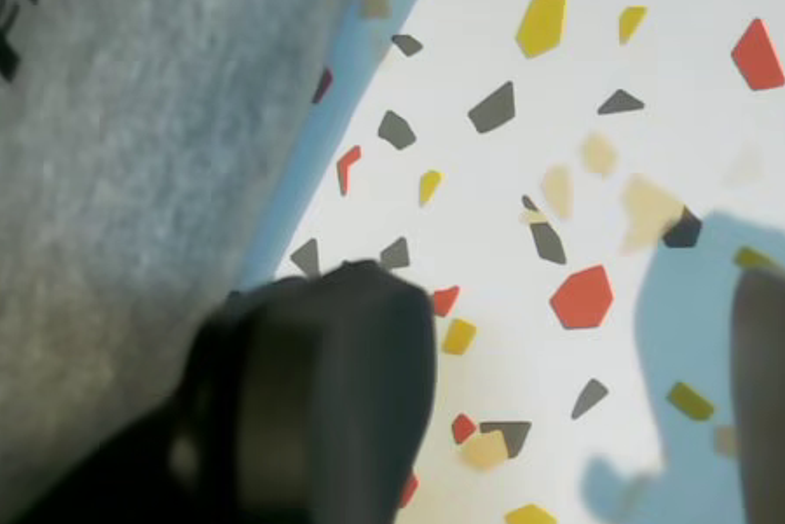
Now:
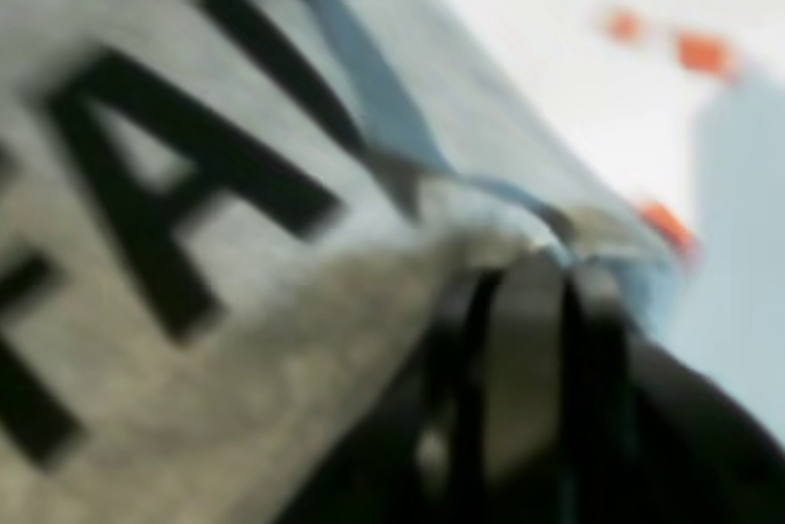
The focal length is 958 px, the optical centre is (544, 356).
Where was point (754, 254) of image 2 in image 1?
out of view
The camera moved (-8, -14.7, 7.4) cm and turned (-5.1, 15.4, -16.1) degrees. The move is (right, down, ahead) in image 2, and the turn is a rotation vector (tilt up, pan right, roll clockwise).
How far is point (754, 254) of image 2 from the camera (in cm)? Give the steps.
In image 1: out of view, so can't triangulate
Estimated depth ≈ 13.9 cm
